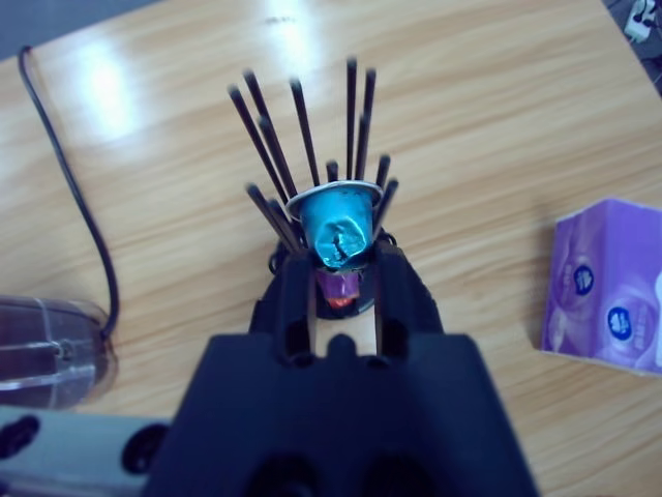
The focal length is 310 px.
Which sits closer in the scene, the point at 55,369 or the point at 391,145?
the point at 55,369

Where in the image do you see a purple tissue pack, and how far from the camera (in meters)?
(610, 285), 0.215 meters

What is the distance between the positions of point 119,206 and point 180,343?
0.492 feet

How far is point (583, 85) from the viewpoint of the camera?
31.8 cm

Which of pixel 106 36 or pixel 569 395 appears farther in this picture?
pixel 106 36

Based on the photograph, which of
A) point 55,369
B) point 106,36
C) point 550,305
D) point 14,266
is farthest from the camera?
point 106,36

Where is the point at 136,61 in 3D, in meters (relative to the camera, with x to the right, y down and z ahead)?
(-0.222, -0.220, 0.330)

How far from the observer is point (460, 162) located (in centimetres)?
30.6

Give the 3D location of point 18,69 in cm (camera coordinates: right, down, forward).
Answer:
(-37.6, -22.6, 33.6)

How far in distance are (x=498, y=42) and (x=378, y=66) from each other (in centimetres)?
13.3

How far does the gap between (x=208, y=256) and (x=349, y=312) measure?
14.4 centimetres

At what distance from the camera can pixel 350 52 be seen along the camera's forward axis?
327 mm

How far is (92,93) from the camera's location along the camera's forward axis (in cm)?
32.5

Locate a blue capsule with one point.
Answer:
[339, 223]

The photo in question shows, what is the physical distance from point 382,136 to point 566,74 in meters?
0.211

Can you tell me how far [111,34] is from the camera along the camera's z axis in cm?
33.6

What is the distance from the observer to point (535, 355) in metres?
0.274

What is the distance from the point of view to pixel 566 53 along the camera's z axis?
1.063 ft

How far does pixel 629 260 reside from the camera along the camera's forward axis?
21.7 centimetres
